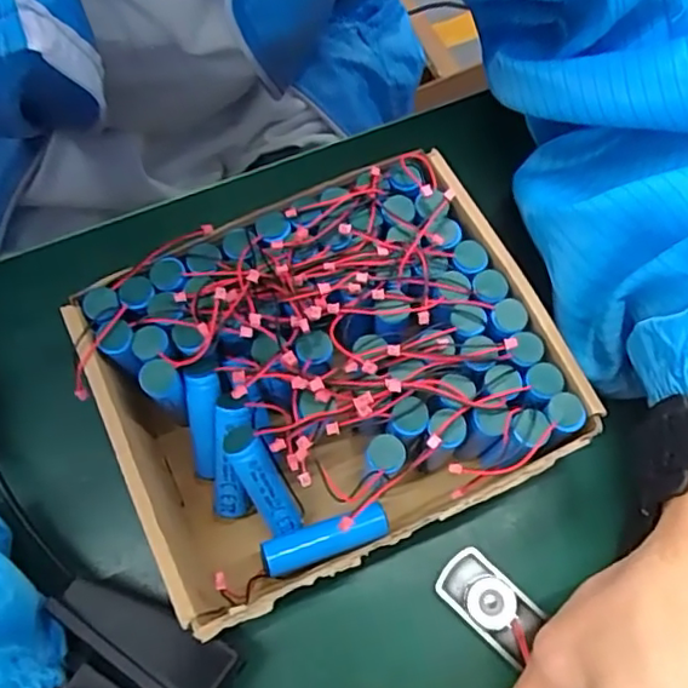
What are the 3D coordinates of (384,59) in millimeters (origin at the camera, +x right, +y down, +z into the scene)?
(30, -207, 494)

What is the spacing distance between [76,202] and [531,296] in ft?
0.999

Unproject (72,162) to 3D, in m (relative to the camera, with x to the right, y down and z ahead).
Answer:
(-0.171, -0.114, 0.426)

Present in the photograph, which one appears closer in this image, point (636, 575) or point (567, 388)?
point (636, 575)

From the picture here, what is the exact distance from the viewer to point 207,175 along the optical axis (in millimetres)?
456

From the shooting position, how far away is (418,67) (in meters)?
0.515

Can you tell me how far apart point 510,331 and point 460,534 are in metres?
0.088

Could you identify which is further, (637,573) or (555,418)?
(555,418)

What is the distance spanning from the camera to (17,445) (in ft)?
0.991

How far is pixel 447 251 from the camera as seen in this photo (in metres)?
0.270

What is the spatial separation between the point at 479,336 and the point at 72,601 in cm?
17.9

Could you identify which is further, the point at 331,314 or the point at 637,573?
the point at 331,314

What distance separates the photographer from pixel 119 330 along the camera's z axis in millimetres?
259

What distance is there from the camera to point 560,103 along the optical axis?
0.275 m

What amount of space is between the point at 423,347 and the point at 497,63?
0.139 meters

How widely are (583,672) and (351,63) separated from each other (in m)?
0.411

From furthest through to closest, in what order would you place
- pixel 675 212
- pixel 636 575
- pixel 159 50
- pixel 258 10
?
pixel 159 50 > pixel 258 10 > pixel 675 212 > pixel 636 575

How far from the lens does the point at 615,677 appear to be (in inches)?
7.70

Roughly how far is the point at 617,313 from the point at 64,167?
342 mm

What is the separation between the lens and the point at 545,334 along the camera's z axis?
0.258 metres

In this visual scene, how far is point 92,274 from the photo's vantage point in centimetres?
33.8

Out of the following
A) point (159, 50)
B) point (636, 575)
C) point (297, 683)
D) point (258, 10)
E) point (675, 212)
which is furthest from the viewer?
point (159, 50)

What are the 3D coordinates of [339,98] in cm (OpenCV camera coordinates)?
(-0.3, -17.2, 47.8)
